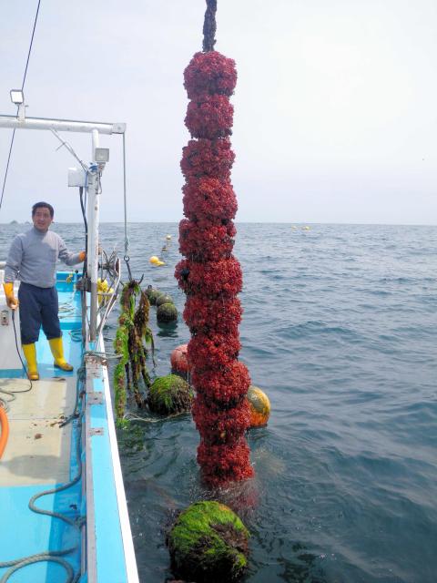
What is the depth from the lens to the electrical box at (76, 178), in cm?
715.6
